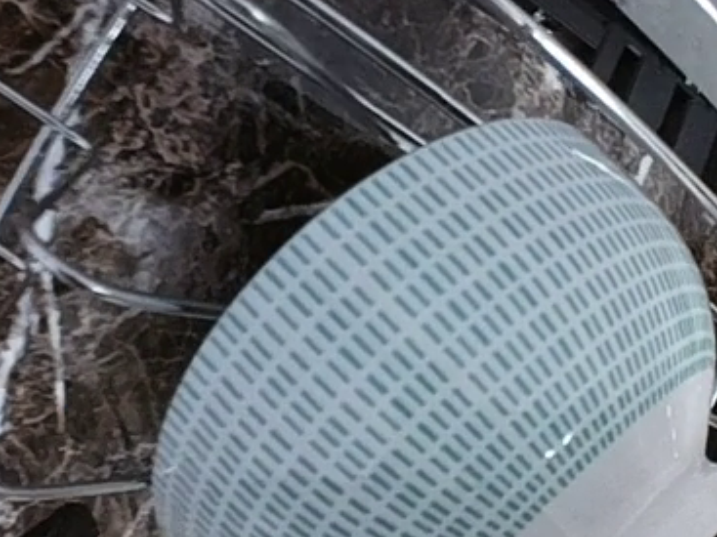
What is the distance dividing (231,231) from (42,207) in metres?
0.049

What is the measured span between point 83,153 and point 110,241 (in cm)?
2.3

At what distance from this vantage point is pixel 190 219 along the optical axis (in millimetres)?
167

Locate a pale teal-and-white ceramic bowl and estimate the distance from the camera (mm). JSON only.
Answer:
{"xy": [434, 393], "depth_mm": 79}

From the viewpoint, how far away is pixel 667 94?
223 millimetres

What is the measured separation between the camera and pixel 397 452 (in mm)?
78

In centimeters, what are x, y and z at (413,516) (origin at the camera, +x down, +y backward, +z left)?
(3.1, -7.9, -0.7)

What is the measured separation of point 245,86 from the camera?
0.543 ft

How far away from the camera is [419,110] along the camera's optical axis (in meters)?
0.181

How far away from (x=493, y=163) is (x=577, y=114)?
0.402 ft

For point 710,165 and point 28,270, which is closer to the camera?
point 28,270

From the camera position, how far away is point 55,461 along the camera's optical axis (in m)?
0.166

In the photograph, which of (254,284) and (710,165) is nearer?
(254,284)

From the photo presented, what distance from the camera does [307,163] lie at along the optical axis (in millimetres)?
174

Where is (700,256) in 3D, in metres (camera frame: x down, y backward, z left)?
(-0.003, -0.222, -0.124)

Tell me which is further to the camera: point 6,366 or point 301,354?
point 6,366

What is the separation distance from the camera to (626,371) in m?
0.083

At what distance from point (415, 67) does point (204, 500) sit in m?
0.131
